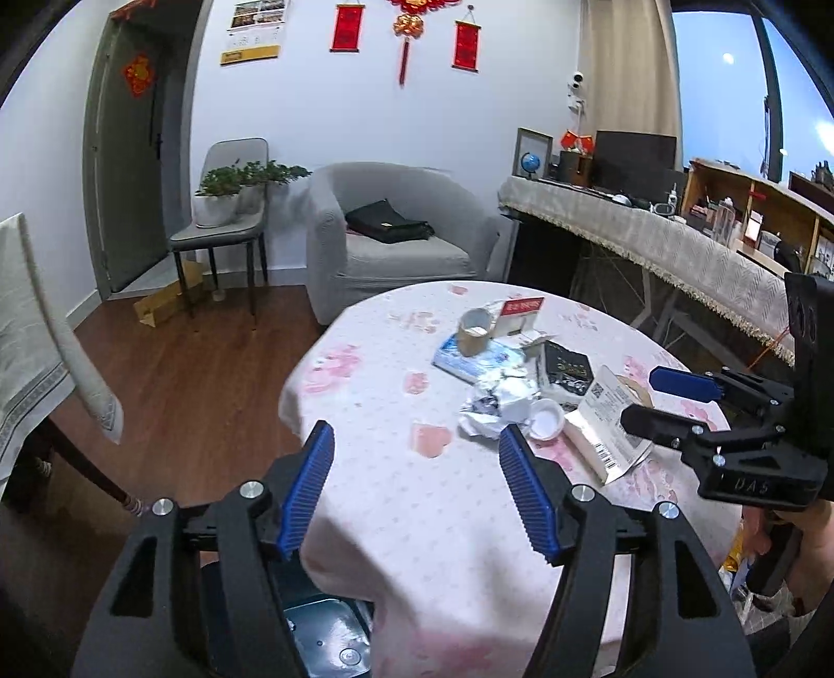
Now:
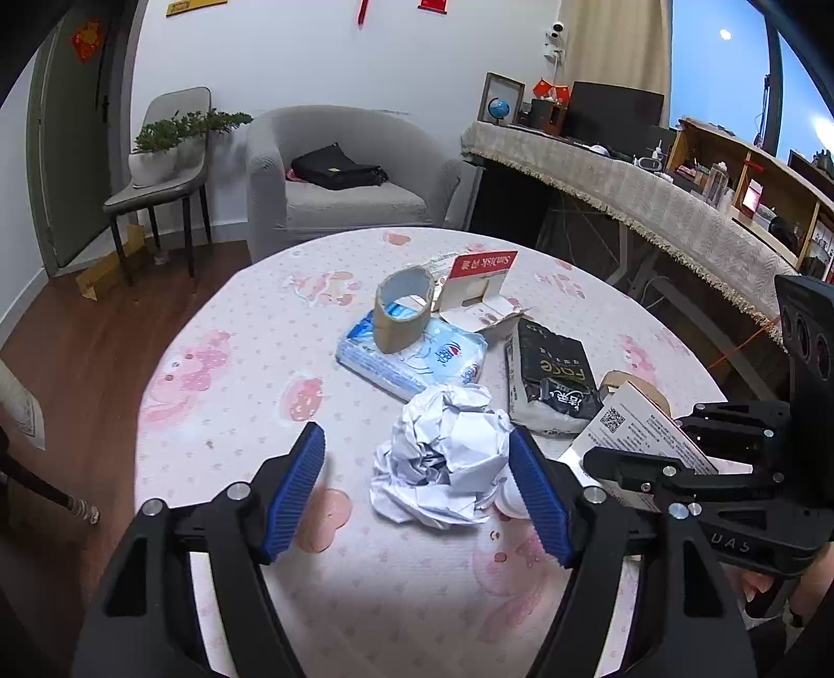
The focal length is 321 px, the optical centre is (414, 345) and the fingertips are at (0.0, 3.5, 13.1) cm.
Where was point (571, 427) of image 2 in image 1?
[576, 401]
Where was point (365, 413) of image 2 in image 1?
[454, 391]
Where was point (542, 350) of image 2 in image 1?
[559, 358]
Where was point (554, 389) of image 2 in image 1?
[566, 379]
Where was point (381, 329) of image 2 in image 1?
[463, 342]
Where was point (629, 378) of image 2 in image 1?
[615, 374]
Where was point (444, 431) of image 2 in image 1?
[499, 386]
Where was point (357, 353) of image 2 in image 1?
[447, 358]
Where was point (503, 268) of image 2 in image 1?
[535, 310]
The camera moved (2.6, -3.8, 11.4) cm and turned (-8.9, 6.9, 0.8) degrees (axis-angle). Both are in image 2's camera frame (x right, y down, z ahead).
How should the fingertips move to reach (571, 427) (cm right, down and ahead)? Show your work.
Match in image 1: (576, 401)
Lens distortion: noticeable, but triangulation still works here
Without the rotation = (576, 401) rotated by (8.9, -6.9, -0.8) degrees = (529, 347)
Parallax in y = 347 - 427 = -80 px
Pixels from centre = 347 - 345 = 2 px
Depth = (focal length * move down - pixels from centre * move ahead) / parallax = (321 * (-3.8) - 2 * 11.4) / (-80) = (-1219.8 - 22.8) / (-80) = -1242.6 / (-80) = 15.5 cm
Right of the camera: about 8.5 cm
Down from the camera: about 4.4 cm
Offset = (right, down, depth) - fingertips = (8.5, 4.4, 15.5) - (0.0, 3.5, 13.1) = (8.5, 0.9, 2.4) cm
Between the fingers? no
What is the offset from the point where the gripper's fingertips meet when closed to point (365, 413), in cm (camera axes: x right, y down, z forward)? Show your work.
Match in image 1: (454, 391)
Lens distortion: small
Without the rotation = (454, 391) rotated by (8.9, -6.9, -0.8) degrees = (415, 340)
Parallax in y = 340 - 413 = -73 px
Pixels from centre = 340 - 345 = -5 px
Depth = (focal length * move down - pixels from centre * move ahead) / parallax = (321 * (-3.8) - (-5) * 11.4) / (-73) = (-1219.8 - (-57)) / (-73) = -1162.8 / (-73) = 15.9 cm
Right of the camera: about -2.5 cm
Down from the camera: about 3.5 cm
Offset = (right, down, depth) - fingertips = (-2.5, 3.5, 15.9) - (0.0, 3.5, 13.1) = (-2.5, 0.0, 2.8) cm
Between the fingers? no
